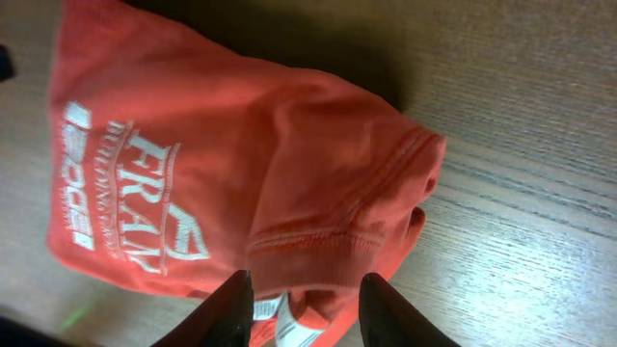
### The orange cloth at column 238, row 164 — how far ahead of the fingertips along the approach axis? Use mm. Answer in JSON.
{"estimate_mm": 72}

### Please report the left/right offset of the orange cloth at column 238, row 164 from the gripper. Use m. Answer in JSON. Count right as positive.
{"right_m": -0.034}

